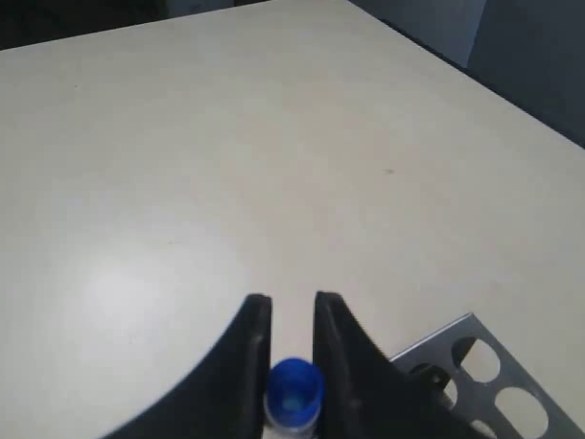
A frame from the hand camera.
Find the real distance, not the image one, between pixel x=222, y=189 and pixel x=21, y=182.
Approx. 178 millimetres.
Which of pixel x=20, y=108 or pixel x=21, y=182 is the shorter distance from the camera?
Pixel x=21, y=182.
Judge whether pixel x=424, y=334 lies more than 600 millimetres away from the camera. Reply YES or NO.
NO.
